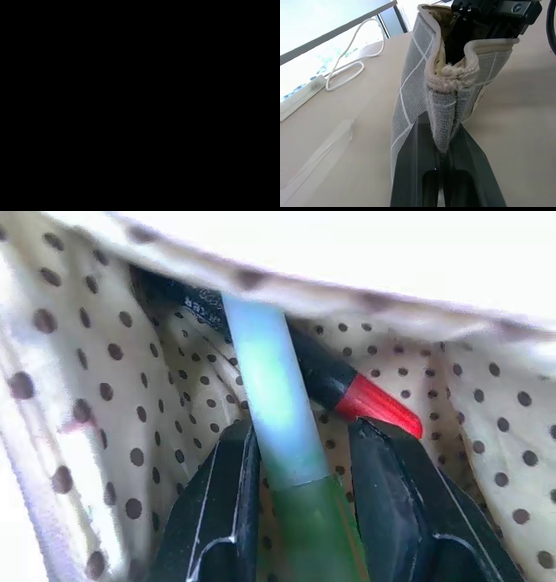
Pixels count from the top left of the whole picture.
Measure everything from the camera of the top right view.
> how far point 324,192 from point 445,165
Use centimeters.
16.5 cm
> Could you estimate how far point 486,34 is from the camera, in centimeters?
13.0 cm
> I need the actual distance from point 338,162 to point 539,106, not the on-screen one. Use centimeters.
22.2 cm
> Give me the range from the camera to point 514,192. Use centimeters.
10.7 cm
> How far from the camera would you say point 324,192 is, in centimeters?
17.1 cm
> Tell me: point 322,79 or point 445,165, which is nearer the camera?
point 445,165
